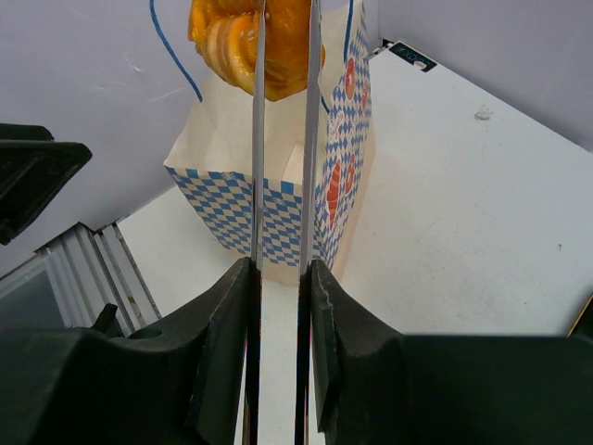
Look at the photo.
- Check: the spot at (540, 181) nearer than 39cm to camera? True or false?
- False.
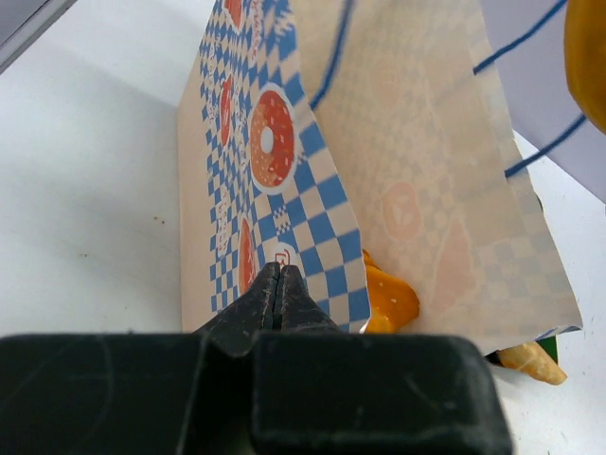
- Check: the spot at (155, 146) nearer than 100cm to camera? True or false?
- True.
